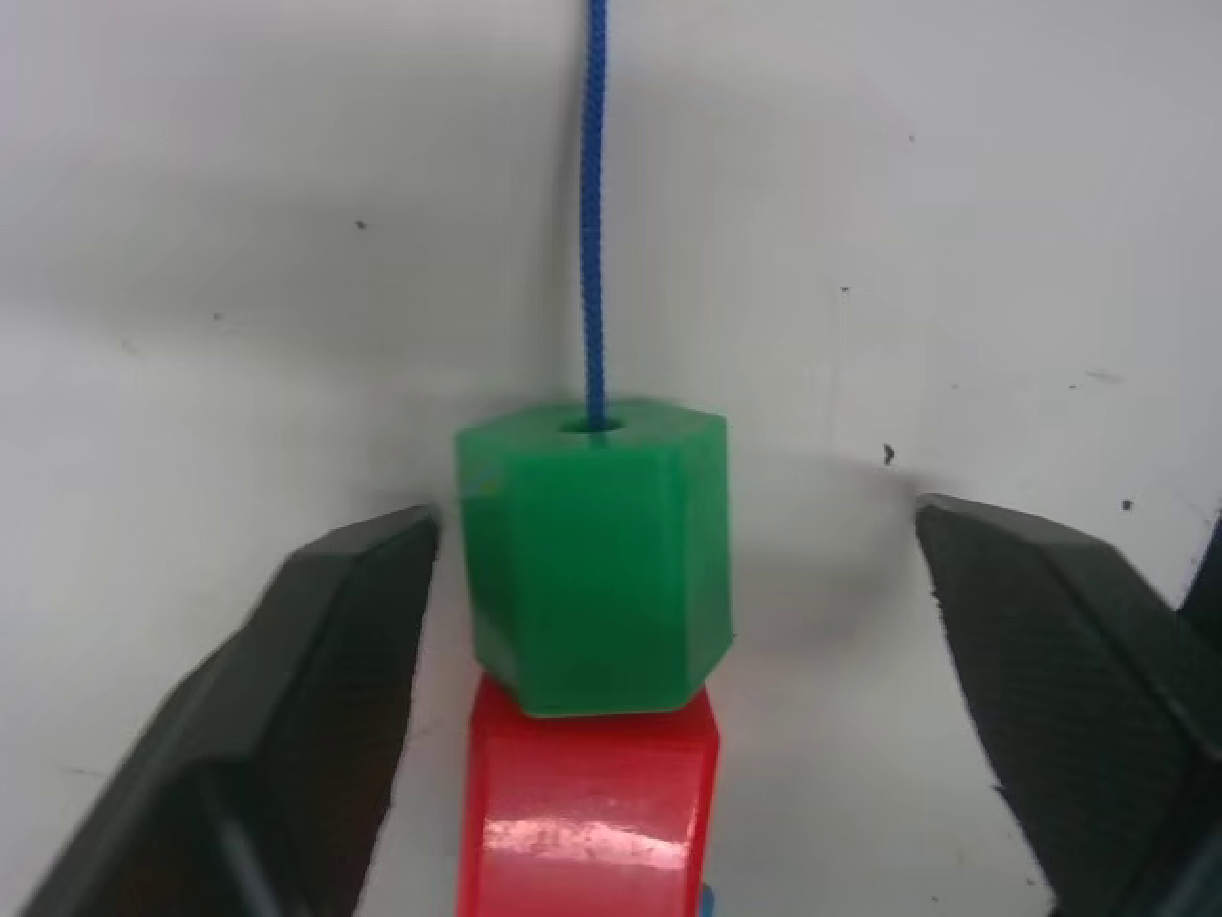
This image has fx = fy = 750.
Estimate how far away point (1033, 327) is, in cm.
10.5
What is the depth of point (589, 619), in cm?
8.1
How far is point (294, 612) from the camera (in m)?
0.068
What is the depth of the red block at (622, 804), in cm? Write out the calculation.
True span ≈ 3.0 cm
Edge pixels: (466, 796), (710, 809)
Apparent span = √((710 - 466)² + (809 - 796)²) = 244 px
Distance from the camera = focal length · true span / apparent span = 750 · 3.0 / 244 = 9.2 cm
